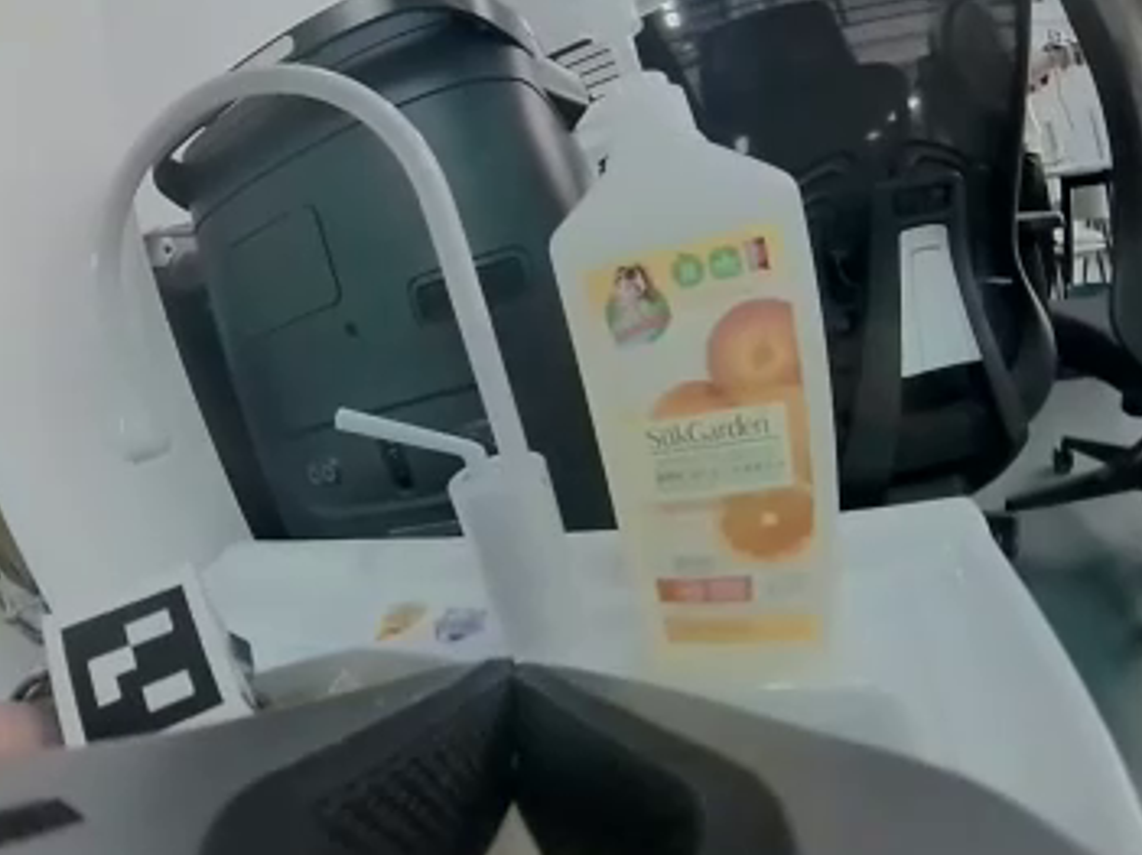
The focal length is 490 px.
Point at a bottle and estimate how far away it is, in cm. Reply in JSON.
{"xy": [684, 261], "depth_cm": 16.5}
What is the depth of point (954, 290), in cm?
42.5
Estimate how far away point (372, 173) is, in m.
0.473
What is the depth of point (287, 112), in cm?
46.4
